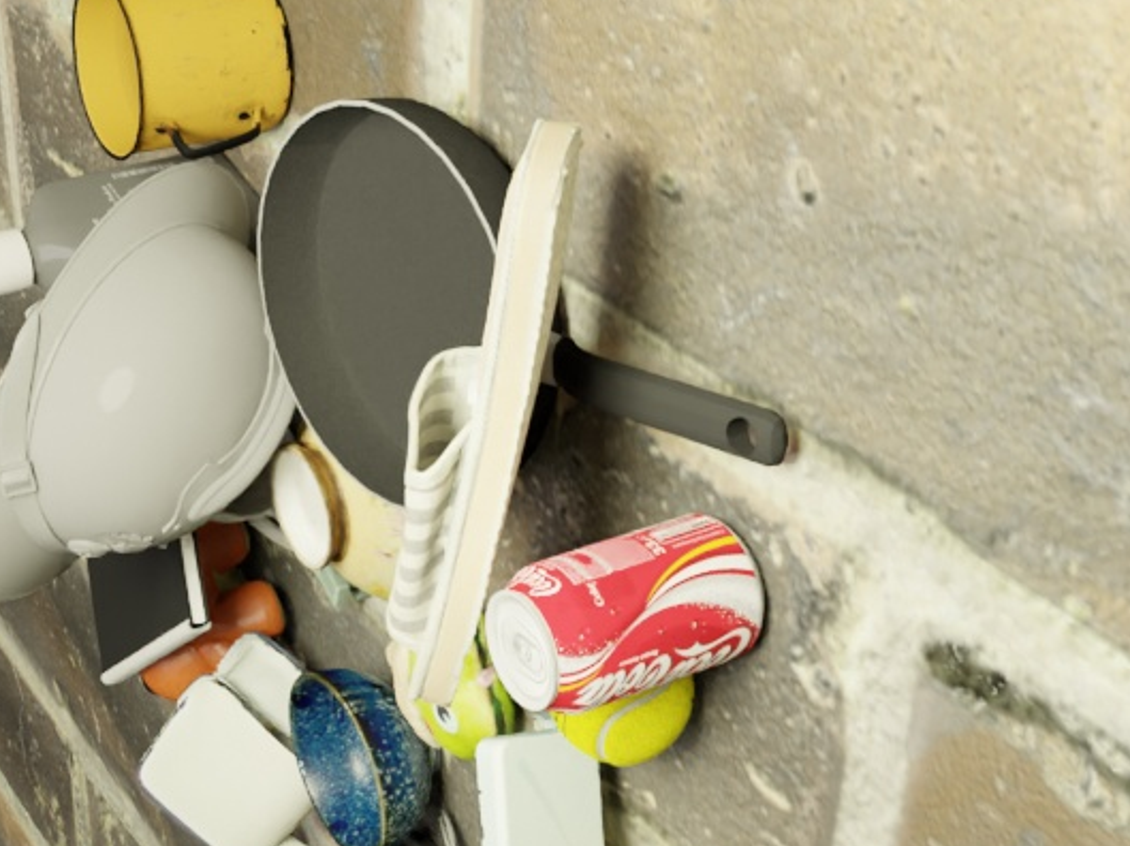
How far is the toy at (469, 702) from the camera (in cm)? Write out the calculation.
Opposite edges: (399, 643), (463, 760)
True span across the line of sight ≈ 7.2 cm
Span in the image = √((463 − 399)² + (760 − 643)²) = 133 px
Focal length ≈ 1960 px
Distance = focal length × true span / span in the image = 1960 × 7.2 / 133 = 106.1 cm
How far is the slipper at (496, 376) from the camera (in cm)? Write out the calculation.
Opposite edges: (555, 120), (399, 699)
True span across the line of sight ≈ 25.1 cm
Span in the image = √((555 − 399)² + (699 − 120)²) = 600 px
Distance = focal length × true span / span in the image = 1960 × 25.1 / 600 = 82.0 cm
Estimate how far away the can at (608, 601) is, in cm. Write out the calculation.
Opposite edges: (489, 659), (758, 571)
True span across the line of sight ≈ 11.7 cm
Span in the image = √((758 − 489)² + (659 − 571)²) = 283 px
Distance = focal length × true span / span in the image = 1960 × 11.7 / 283 = 81.0 cm
